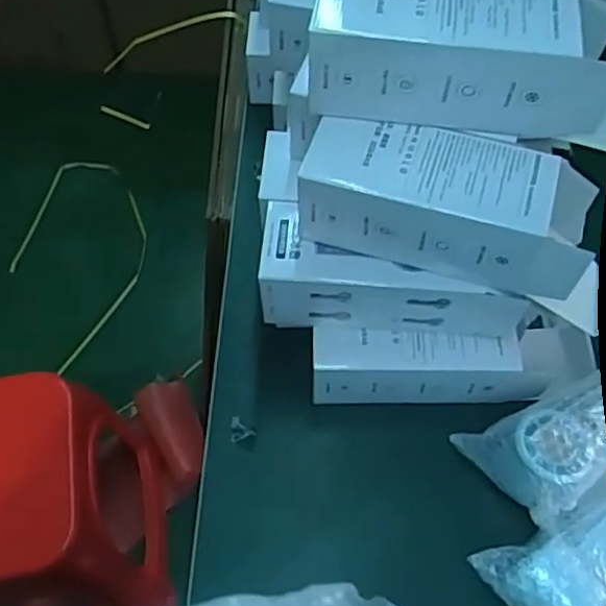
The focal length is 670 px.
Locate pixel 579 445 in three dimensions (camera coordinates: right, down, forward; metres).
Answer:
(0.198, 0.102, 0.487)

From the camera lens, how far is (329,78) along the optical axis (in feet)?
1.431

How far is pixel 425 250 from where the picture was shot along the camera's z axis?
1.512 feet

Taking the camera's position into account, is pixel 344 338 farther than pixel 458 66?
Yes

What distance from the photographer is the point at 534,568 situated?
0.453m

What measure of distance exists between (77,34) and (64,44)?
0.071 metres

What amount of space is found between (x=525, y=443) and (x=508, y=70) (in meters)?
0.260

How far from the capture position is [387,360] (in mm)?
527

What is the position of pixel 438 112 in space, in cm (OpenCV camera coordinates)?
(8.9, -12.5, 44.2)

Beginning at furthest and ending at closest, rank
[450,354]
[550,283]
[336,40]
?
[450,354] → [550,283] → [336,40]

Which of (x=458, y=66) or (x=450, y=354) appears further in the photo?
(x=450, y=354)

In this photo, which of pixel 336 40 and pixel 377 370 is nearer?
pixel 336 40

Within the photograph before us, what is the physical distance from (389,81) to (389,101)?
16 mm

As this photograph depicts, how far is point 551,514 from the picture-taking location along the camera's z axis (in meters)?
0.486

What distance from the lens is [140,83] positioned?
186.5cm

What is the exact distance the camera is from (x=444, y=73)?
0.417 m

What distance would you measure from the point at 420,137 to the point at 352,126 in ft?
0.156

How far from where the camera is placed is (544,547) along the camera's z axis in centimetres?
46.2

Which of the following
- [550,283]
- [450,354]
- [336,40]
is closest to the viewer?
[336,40]

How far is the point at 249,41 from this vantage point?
72.4 centimetres

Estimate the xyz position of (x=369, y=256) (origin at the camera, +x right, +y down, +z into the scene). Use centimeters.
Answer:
(4.8, -3.4, 48.4)

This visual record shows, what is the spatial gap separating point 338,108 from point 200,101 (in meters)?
1.494

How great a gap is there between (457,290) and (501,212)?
7.7 centimetres
